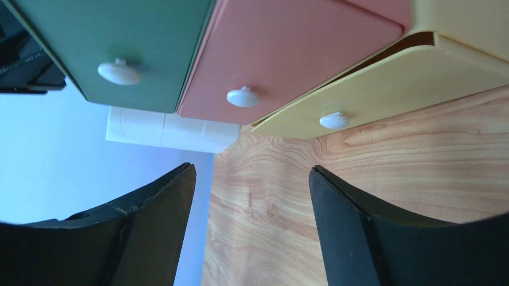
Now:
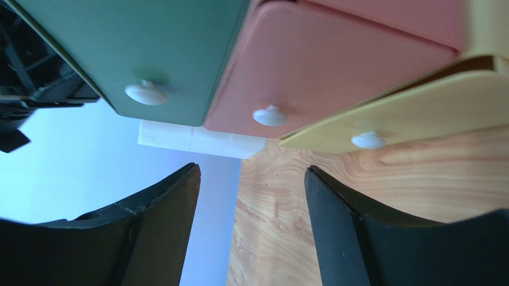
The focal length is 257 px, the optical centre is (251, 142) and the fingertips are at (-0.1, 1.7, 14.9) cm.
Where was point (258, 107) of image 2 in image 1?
[232, 88]
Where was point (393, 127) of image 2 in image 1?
[356, 107]
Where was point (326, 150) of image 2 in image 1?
[296, 136]
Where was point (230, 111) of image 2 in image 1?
[204, 93]
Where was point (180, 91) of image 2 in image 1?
[155, 71]
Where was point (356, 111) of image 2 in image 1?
[321, 91]
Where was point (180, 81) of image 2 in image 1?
[155, 60]
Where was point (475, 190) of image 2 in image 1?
[427, 160]
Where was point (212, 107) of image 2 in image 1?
[186, 89]
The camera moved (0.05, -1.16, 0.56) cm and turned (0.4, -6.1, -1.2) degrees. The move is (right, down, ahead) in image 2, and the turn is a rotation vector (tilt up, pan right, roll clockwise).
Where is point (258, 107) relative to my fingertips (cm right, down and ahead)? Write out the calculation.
Match in image 1: (232, 88)
Lens distortion: small
Without the rotation = (232, 88) rotated by (-0.4, 6.1, 1.2) degrees = (261, 90)
Parallax in y = 90 - 107 = -17 px
Pixels from centre = 90 - 142 = -52 px
Depth = (focal length * move down - pixels from centre * move ahead) / parallax = (257 * (-1.16) - (-52) * 0.56) / (-17) = (-298.12 - (-29.12)) / (-17) = -269 / (-17) = 15.8 cm
Right of the camera = (x - centre x) * depth / focal length = (258 - 251) * 15.8 / 257 = 0.4 cm
Down from the camera = (y - centre y) * depth / focal length = (107 - 142) * 15.8 / 257 = -2.2 cm
From the fingertips = (right, down, depth) - fingertips = (0.4, -2.2, 15.8) - (-0.1, 1.7, 14.9) = (0.5, -3.9, 0.9) cm
Between the fingers? no
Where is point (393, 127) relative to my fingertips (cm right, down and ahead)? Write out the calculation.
Match in image 1: (356, 107)
Lens distortion: small
Without the rotation = (356, 107) rotated by (-0.4, 6.1, 1.2) degrees = (390, 110)
Parallax in y = 110 - 127 = -17 px
Pixels from centre = 110 - 142 = -32 px
Depth = (focal length * move down - pixels from centre * move ahead) / parallax = (257 * (-1.16) - (-32) * 0.56) / (-17) = (-298.12 - (-17.92)) / (-17) = -280.2 / (-17) = 16.5 cm
Right of the camera = (x - centre x) * depth / focal length = (393 - 251) * 16.5 / 257 = 9.1 cm
Down from the camera = (y - centre y) * depth / focal length = (127 - 142) * 16.5 / 257 = -1.0 cm
From the fingertips = (right, down, depth) - fingertips = (9.1, -1.0, 16.5) - (-0.1, 1.7, 14.9) = (9.2, -2.7, 1.6) cm
Between the fingers? no
